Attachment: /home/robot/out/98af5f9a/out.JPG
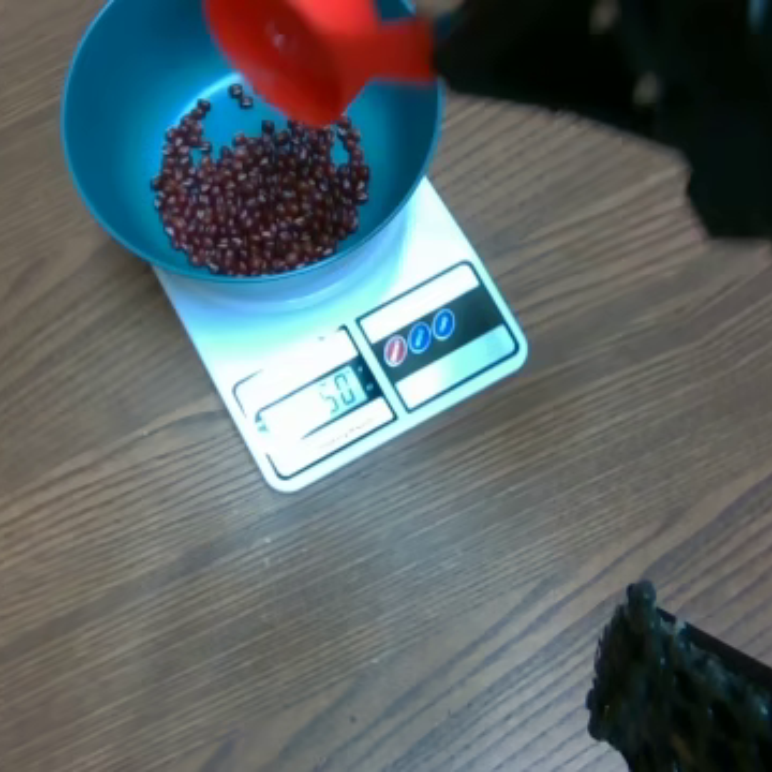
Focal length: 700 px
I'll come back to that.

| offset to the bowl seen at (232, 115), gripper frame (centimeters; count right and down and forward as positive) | [-2.7, -4.0, +32.6] |
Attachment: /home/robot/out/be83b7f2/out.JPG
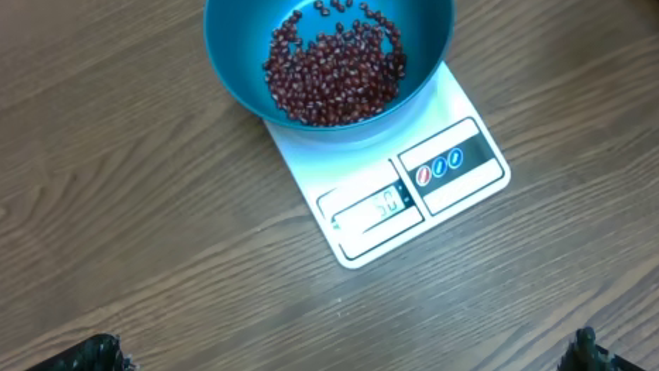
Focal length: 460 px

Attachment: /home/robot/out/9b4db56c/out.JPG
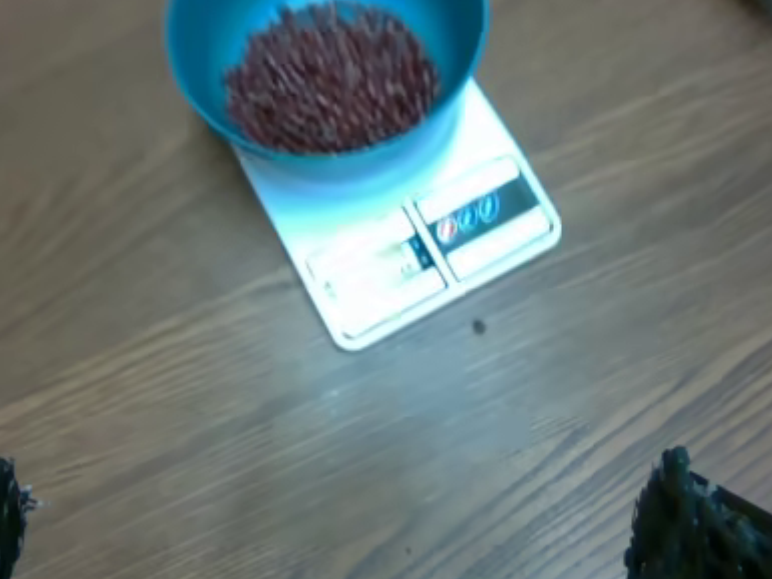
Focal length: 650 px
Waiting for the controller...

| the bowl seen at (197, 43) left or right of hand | left |
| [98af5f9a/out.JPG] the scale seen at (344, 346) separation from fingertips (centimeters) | 27.3 |
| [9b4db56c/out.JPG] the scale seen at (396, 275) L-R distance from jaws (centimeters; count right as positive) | +3.3 |
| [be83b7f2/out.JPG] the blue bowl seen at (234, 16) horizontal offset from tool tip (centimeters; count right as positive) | -8.5 |
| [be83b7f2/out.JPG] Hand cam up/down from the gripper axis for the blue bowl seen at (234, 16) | up |
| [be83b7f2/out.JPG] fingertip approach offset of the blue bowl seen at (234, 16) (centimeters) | 29.2 |
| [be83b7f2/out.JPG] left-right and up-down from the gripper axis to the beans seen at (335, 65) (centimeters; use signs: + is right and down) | [-1.1, -0.9] |
